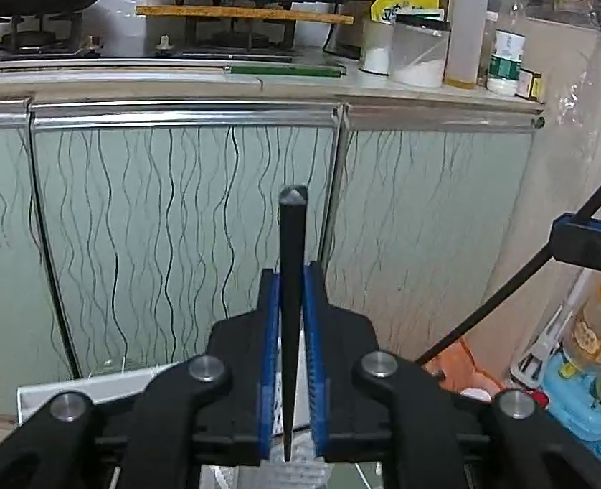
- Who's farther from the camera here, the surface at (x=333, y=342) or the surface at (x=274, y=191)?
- The surface at (x=274, y=191).
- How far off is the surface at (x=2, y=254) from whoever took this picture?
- About 0.572 m.
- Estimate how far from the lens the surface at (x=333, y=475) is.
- About 0.433 m.
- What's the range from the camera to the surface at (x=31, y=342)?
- About 0.665 m.
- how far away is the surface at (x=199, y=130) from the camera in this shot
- About 0.577 m.
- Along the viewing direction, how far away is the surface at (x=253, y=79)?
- About 0.583 m.
